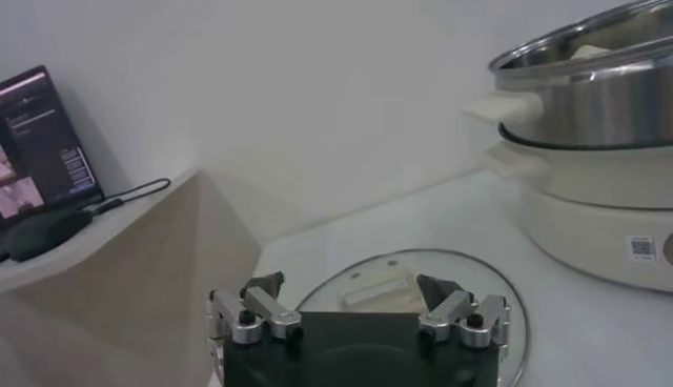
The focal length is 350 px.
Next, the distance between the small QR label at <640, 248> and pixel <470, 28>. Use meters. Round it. Just about 0.43 meters.
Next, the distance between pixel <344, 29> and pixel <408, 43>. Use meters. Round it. Just about 0.11 meters.
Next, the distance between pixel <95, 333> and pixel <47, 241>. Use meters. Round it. Just about 0.51 meters.
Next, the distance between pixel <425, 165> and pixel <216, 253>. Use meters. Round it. Just about 0.47 meters.
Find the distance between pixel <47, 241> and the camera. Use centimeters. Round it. Estimated at 41 centimeters.
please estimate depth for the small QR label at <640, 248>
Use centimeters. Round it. The depth is 29 centimeters.
